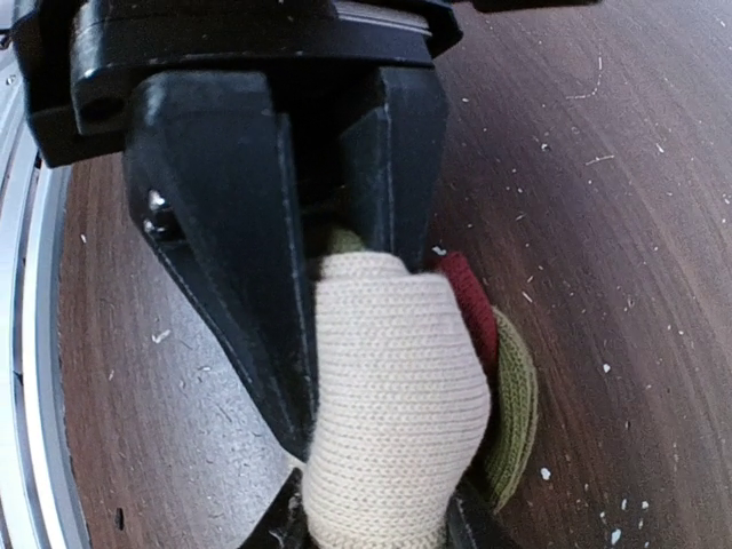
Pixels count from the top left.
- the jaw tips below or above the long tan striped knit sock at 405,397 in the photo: Below.
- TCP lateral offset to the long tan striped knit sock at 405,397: Right: 0.4 cm.
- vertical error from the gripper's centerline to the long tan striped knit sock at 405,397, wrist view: Up: 4.3 cm.
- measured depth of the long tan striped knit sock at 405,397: 6.2 cm.
